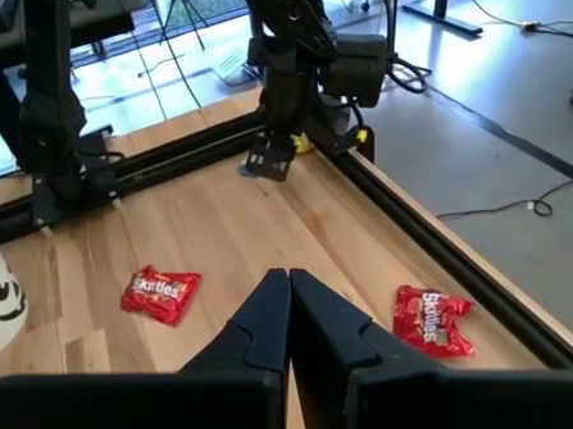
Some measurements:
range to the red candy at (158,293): 47.0 cm
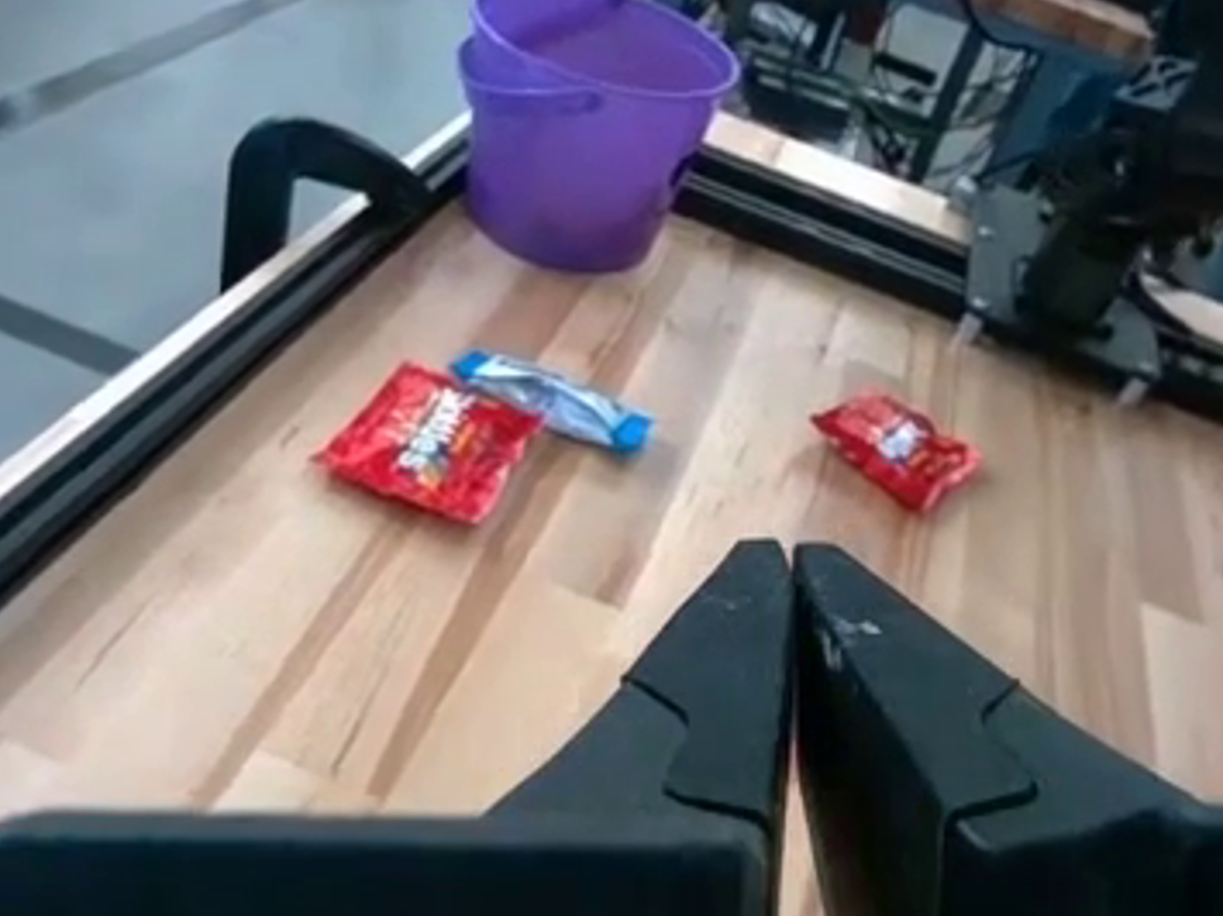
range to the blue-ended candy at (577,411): 50.1 cm
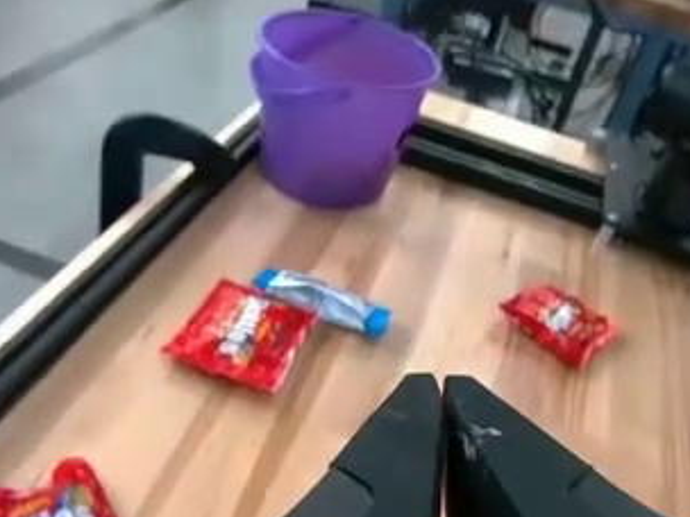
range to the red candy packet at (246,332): 45.2 cm
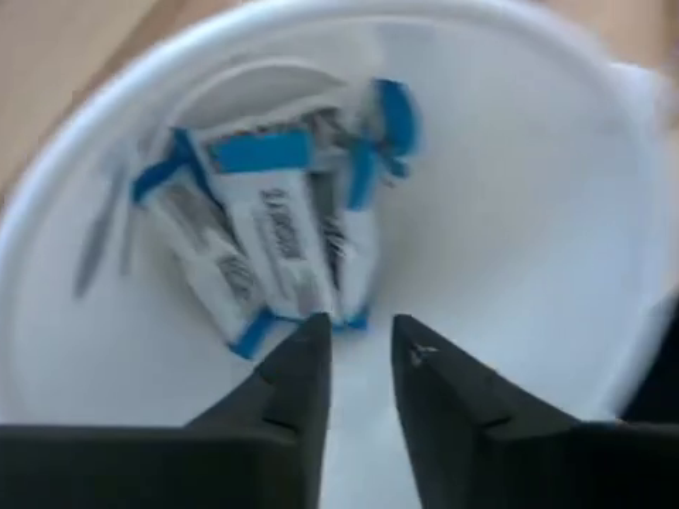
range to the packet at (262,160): 15.5 cm
